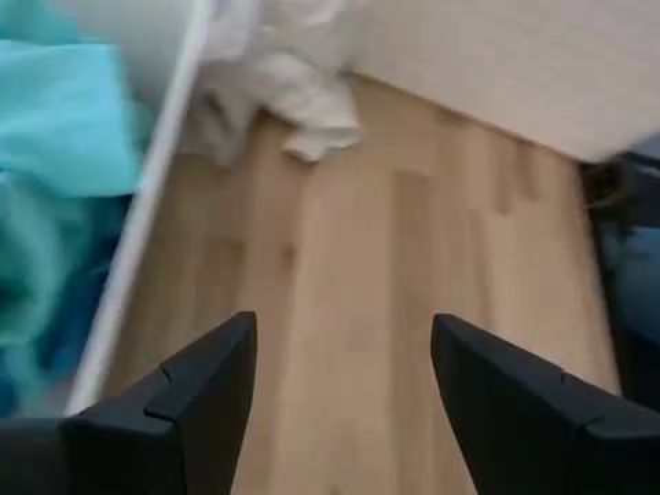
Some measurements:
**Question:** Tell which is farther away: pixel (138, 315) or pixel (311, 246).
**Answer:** pixel (311, 246)

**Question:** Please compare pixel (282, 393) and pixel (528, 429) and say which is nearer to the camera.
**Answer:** pixel (528, 429)

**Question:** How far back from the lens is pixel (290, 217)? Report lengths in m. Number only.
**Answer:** 0.389

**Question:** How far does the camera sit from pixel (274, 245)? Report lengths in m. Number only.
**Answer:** 0.375

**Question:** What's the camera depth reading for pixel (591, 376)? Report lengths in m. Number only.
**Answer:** 0.424

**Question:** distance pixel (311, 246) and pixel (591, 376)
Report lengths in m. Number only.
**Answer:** 0.287

